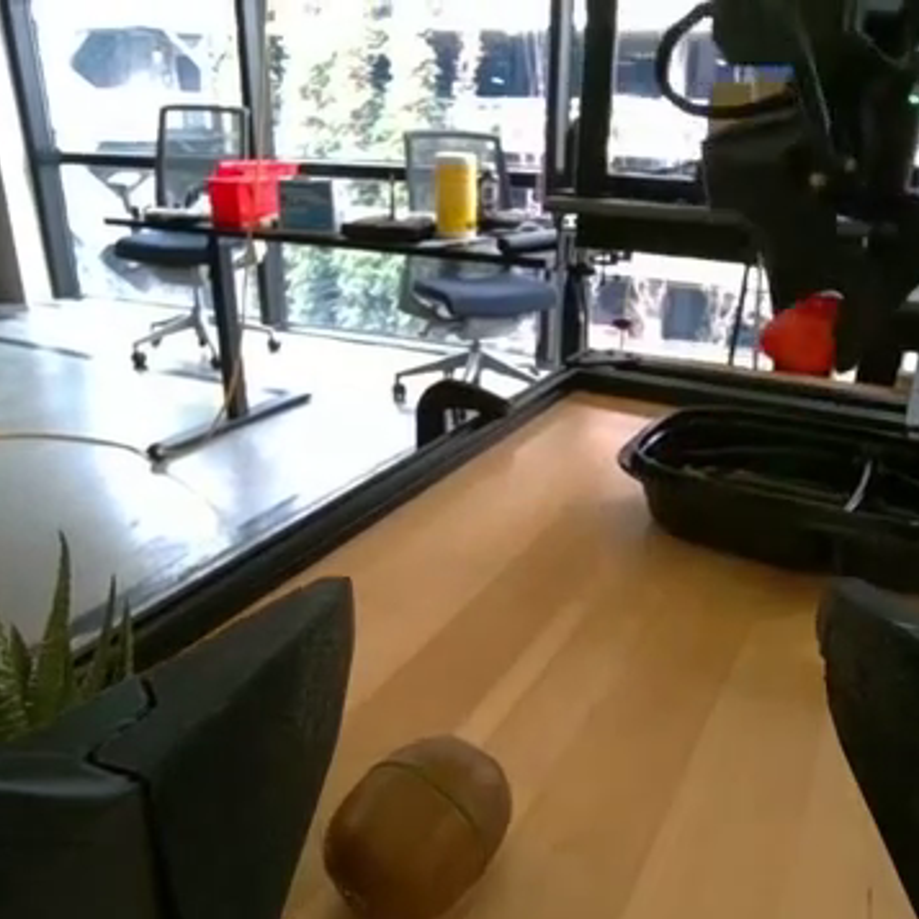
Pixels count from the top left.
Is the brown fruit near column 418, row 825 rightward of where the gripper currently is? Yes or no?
no
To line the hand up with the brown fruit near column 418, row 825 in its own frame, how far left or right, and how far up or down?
The gripper should go 4.0 cm left and 13.4 cm down.
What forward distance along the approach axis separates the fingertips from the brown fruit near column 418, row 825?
10.6 cm in the pointing direction.
